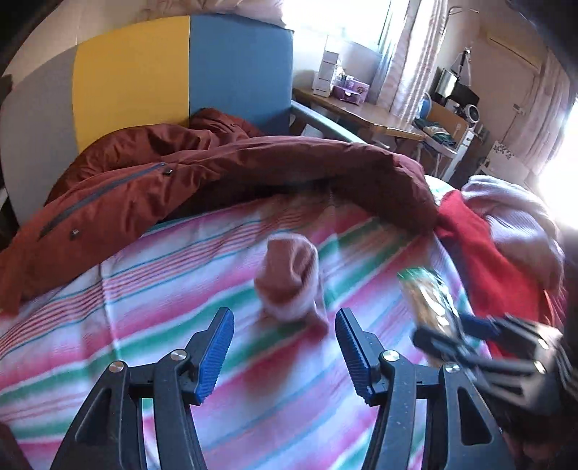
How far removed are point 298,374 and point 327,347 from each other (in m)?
0.036

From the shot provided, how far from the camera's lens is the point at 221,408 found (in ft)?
0.429

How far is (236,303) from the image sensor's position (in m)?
0.190

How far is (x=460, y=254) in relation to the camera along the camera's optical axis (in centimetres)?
25.7

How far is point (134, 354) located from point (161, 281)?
74 mm

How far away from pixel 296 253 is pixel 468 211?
33.7 centimetres

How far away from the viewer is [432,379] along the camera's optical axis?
6.1cm

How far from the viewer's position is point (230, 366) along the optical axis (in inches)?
6.07

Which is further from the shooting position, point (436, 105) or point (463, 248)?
point (436, 105)

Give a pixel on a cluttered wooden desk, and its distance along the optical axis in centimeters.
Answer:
[361,112], 76.1 centimeters

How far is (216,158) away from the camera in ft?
0.711

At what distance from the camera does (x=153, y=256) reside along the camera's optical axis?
0.200 m

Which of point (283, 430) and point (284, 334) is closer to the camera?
point (283, 430)

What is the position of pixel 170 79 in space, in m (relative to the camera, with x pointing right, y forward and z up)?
(-0.329, 0.435, 0.503)

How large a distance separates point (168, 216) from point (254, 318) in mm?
151

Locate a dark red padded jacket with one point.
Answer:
(217,174)

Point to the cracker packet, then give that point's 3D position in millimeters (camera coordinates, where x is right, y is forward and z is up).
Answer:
(426, 300), at (108, 141, -36)

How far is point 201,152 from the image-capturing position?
0.756ft

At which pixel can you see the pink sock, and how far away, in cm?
[289,282], 13.6 cm

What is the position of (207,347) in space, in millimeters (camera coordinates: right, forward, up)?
(-31, 82, -39)

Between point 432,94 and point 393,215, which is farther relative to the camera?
point 432,94
